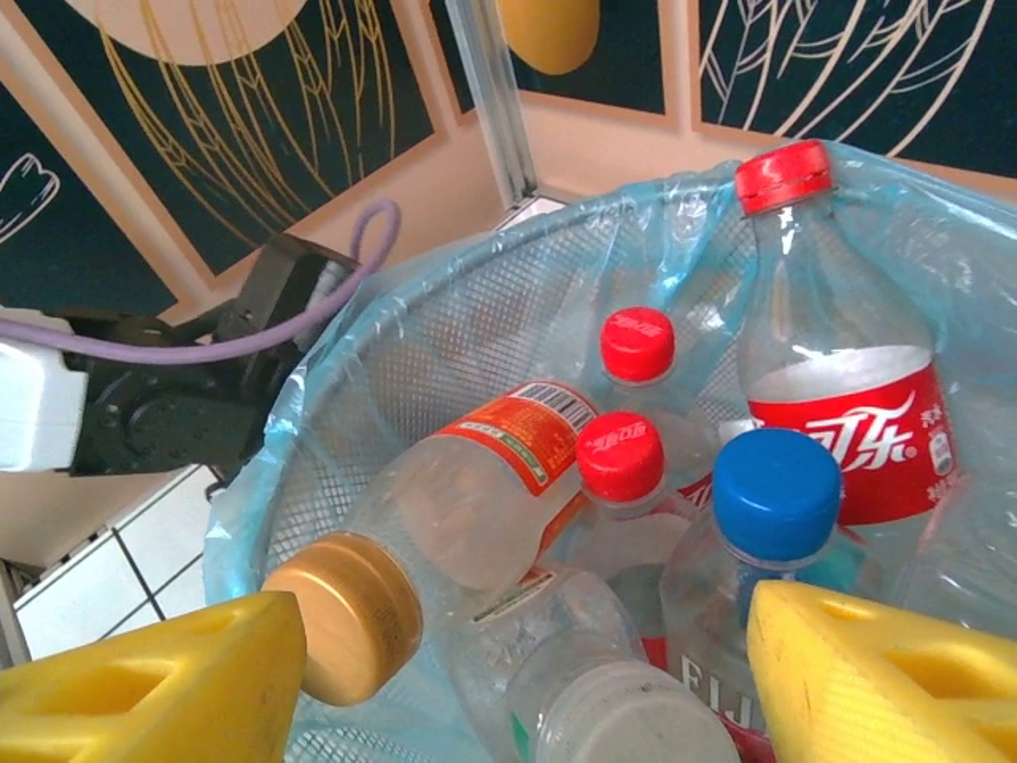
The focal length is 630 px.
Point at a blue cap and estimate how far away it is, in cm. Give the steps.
Pixel: (774, 476)
Edges: (777, 428), (777, 560)
Apparent size = 560 - 428 = 132 px
Actual size ≈ 3.3 cm
Depth = focal length · actual size / apparent size = 630 · 3.3 / 132 = 15.8 cm
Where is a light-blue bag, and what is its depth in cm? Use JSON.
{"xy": [499, 310], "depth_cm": 27.2}
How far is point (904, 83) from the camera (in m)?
0.460
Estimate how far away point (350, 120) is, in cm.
67.4
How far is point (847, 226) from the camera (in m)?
0.211
